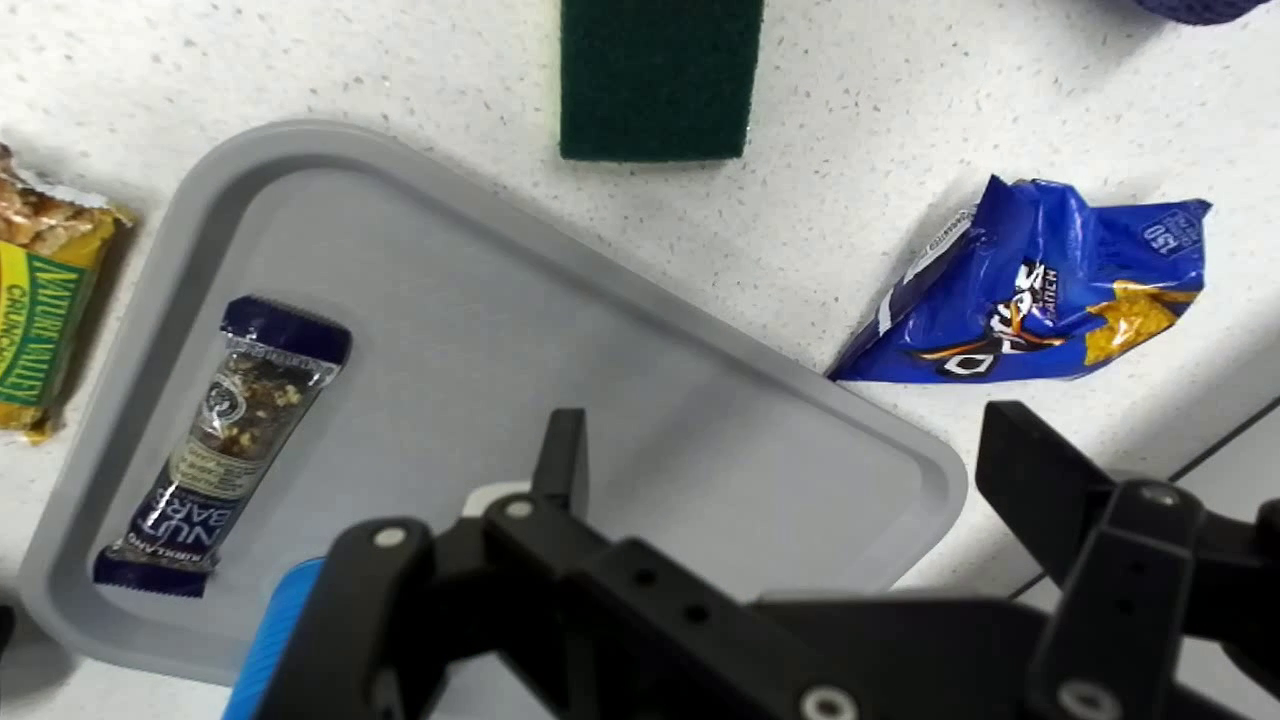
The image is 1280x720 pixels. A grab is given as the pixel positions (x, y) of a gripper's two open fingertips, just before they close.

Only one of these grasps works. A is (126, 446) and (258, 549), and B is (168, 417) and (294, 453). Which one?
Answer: B

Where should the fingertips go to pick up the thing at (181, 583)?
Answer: [[150, 428], [290, 475]]

